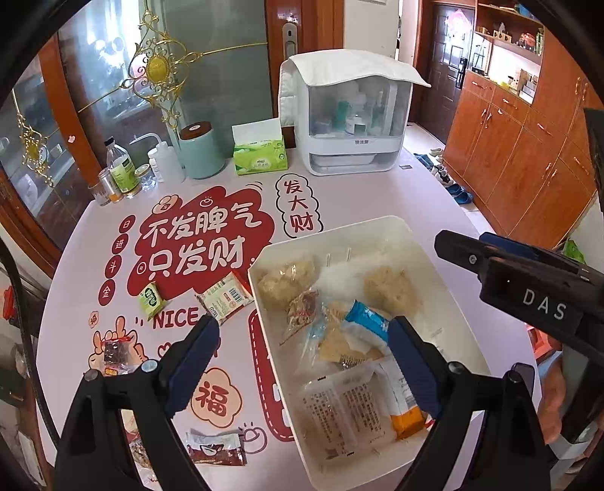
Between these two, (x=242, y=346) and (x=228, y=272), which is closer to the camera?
(x=242, y=346)

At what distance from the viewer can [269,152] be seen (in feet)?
1.699

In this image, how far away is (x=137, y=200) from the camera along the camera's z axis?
531 millimetres

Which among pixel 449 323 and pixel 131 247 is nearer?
pixel 449 323

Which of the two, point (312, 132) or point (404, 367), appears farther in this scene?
point (312, 132)

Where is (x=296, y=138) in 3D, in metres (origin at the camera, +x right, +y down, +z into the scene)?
(-0.010, -0.301, 0.542)

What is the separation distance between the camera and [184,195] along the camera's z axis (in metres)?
0.525

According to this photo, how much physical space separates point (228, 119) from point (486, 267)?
67.8 cm

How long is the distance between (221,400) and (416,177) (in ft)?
2.149

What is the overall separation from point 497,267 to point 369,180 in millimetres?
510

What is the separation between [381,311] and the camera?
311mm

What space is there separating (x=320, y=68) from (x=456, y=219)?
441 millimetres

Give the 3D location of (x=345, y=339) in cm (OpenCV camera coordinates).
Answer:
(5.8, 10.7, 28.1)

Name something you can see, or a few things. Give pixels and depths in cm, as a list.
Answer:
- blue packet (368, 319): 28.2 cm
- teal canister (200, 151): 49.5 cm
- green tissue pack (261, 159): 52.1 cm
- green packet (151, 298): 33.8 cm
- white storage box (351, 121): 43.5 cm
- dark packet (113, 355): 26.9 cm

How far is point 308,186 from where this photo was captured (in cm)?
52.0

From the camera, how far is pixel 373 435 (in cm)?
20.0

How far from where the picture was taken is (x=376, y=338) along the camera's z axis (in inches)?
10.83

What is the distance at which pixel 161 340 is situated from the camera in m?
0.313
